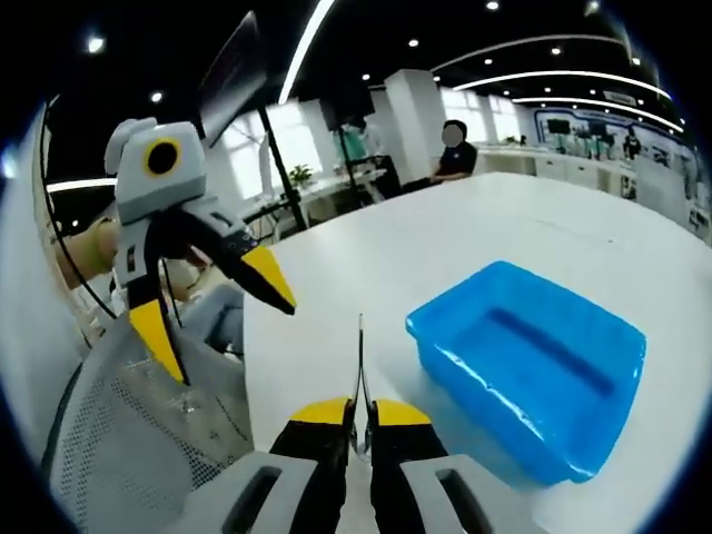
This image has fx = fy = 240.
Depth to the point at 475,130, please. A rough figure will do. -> 3852 mm
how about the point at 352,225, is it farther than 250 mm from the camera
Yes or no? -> yes
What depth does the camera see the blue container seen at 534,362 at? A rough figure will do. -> 146 mm
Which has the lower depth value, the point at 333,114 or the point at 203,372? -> the point at 203,372
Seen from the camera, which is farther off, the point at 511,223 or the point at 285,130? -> the point at 285,130
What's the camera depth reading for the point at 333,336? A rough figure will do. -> 252 mm
